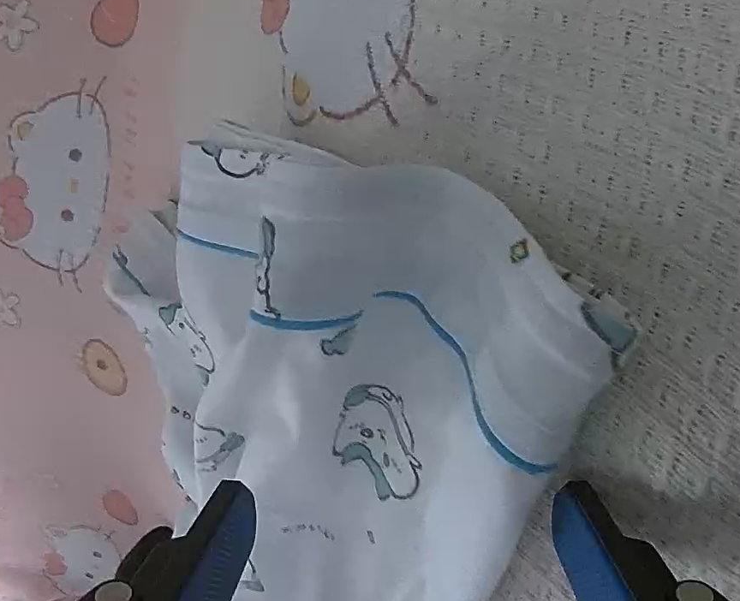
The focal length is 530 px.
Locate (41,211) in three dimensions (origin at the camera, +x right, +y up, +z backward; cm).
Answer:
(-32.7, 9.4, -44.8)

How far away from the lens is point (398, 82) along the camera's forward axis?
0.139m

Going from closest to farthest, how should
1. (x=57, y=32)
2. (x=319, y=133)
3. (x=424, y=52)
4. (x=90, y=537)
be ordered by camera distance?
(x=424, y=52) → (x=319, y=133) → (x=57, y=32) → (x=90, y=537)

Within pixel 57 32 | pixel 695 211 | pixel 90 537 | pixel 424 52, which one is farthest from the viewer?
pixel 90 537

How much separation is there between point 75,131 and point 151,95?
142mm

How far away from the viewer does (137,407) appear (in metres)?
0.470

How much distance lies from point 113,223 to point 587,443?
1.500ft

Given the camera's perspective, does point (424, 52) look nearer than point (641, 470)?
No

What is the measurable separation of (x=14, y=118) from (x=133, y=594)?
0.534 m

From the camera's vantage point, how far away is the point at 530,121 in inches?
4.19

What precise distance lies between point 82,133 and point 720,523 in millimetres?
538

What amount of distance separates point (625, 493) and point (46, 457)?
0.601 metres

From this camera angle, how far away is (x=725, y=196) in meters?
0.074

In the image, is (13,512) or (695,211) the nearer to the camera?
(695,211)

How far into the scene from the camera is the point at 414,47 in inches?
5.18

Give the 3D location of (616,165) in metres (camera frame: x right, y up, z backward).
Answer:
(0.047, 0.027, -0.091)

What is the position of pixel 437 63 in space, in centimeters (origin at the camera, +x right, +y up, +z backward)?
(1.6, 6.1, -12.6)

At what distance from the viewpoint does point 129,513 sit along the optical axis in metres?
0.527

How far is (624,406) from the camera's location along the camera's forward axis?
3.70 inches

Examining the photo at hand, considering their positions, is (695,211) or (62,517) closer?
(695,211)

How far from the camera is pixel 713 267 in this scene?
78 millimetres

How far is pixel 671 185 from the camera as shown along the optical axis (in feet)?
0.270

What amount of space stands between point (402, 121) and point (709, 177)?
85 mm
